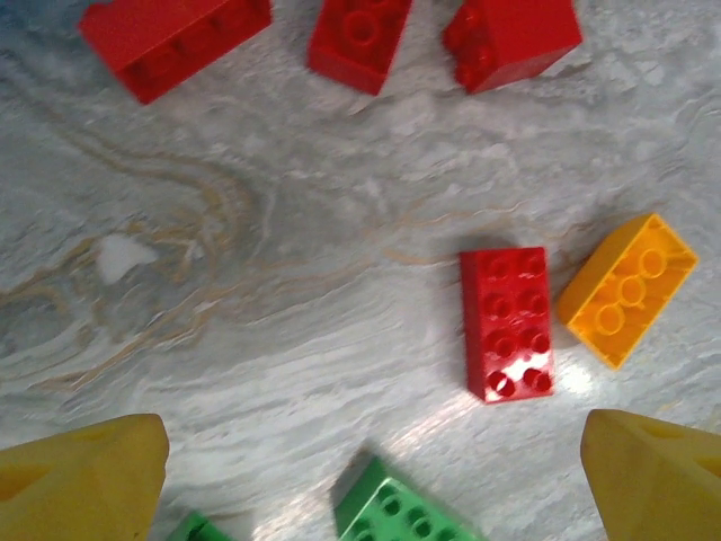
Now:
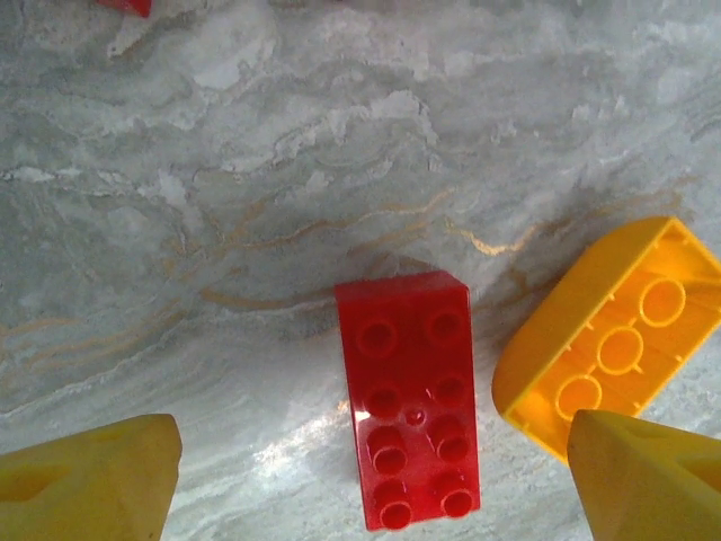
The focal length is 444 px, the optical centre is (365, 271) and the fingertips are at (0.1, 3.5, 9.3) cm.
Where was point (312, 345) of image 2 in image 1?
[444, 289]
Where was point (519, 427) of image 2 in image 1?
[577, 333]
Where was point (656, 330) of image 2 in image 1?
[651, 280]
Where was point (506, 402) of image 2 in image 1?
[567, 319]
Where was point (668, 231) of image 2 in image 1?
[651, 221]
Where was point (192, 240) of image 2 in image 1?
[380, 218]
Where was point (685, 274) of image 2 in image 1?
[663, 247]
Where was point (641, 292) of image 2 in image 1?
[640, 256]
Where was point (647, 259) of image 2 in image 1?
[641, 237]
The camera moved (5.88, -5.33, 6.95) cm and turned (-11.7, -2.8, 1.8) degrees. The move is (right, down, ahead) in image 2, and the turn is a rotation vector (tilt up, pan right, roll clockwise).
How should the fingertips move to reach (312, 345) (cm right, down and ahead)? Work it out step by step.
In image 1: (444, 289)
Lens distortion: small
With the camera's turn undone = (444, 289) rotated by (11.7, 2.8, -1.8) degrees = (467, 194)
Disparity in x = 467 - 312 = 155 px
Pixels from centre = 467 - 365 = 102 px
Depth = (focal length × move right - pixels from centre × move ahead) / disparity = (444 × 5.88 - 102 × 6.95) / 155 = (2610.72 - 708.9) / 155 = 1901.82 / 155 = 12.3 cm
Right of the camera = (x - centre x) × depth / focal length = (312 - 365) × 12.3 / 444 = -1.5 cm
Down from the camera = (y - centre y) × depth / focal length = (345 - 271) × 12.3 / 444 = 2.1 cm
Offset = (right, down, depth) - fingertips = (-1.5, 2.1, 12.3) - (0.1, 3.5, 9.3) = (-1.6, -1.4, 3.0) cm
Between the fingers? no
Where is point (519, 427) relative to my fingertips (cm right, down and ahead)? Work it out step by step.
In image 1: (577, 333)
Lens distortion: small
With the camera's turn undone = (577, 333) rotated by (11.7, 2.8, -1.8) degrees = (603, 235)
Disparity in y = 235 - 427 = -192 px
Pixels from centre = 235 - 271 = -36 px
Depth = (focal length × move down - pixels from centre × move ahead) / disparity = (444 × (-5.33) - (-36) × 6.95) / (-192) = (-2366.52 - (-250.2)) / (-192) = -2116.32 / (-192) = 11.0 cm
Right of the camera = (x - centre x) × depth / focal length = (519 - 365) × 11.0 / 444 = 3.8 cm
Down from the camera = (y - centre y) × depth / focal length = (427 - 271) × 11.0 / 444 = 3.9 cm
Offset = (right, down, depth) - fingertips = (3.8, 3.9, 11.0) - (0.1, 3.5, 9.3) = (3.7, 0.4, 1.7) cm
Between the fingers? maybe
